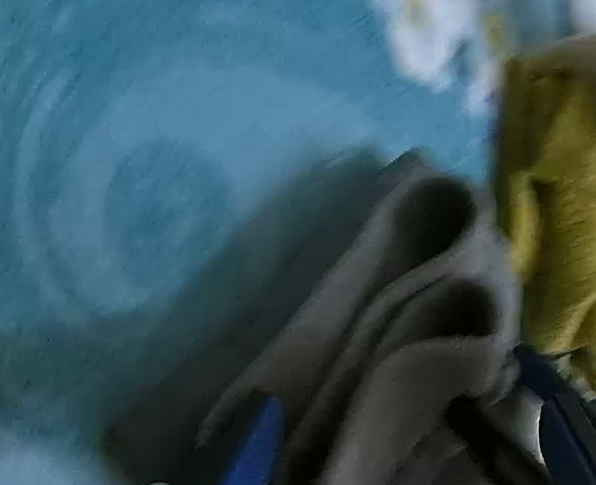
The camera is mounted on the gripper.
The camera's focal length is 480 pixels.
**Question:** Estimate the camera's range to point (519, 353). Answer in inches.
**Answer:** 7.2 inches.

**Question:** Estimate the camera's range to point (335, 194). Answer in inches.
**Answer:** 7.8 inches.

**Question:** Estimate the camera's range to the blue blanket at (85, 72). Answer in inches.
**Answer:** 4.6 inches.

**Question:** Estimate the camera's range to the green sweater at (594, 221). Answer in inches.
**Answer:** 10.8 inches.

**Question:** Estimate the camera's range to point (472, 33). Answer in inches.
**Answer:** 10.1 inches.

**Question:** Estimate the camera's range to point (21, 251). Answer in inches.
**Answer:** 4.4 inches.

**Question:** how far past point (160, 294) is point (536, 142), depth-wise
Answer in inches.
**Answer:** 5.2 inches.

